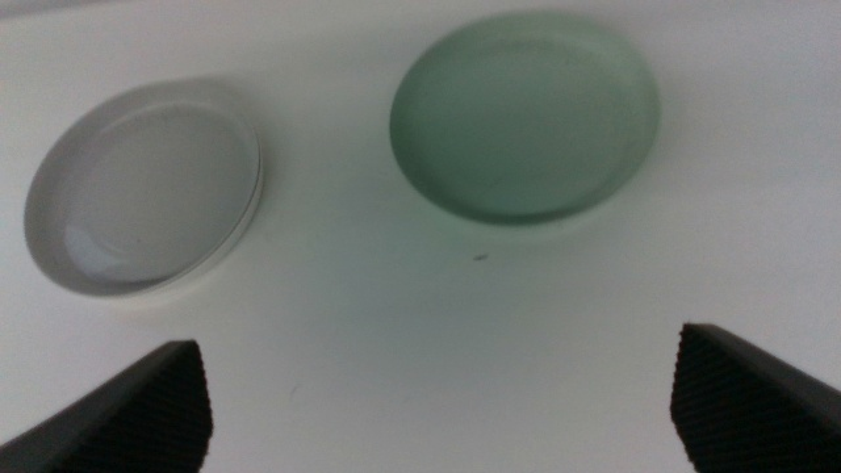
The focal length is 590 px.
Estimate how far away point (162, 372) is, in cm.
10.3
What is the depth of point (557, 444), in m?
0.333
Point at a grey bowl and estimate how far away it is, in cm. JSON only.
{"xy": [145, 197], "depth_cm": 46.1}
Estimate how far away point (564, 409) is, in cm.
34.1
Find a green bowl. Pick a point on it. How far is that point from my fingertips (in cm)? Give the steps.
Where the fingertips would meet: at (448, 399), depth ≈ 11.9 cm
Green bowl: at (526, 117), depth ≈ 43.3 cm
Ahead = object depth - fingertip depth = 43.3 - 11.9 = 31.4 cm
Right of the fingertips ≈ 7.6 cm
Down from the fingertips ≈ -12.1 cm
Distance = sqrt(ahead^2 + right^2 + down^2) = sqrt(31.4^2 + 7.6^2 + (-12.1)^2) = 34.5 cm
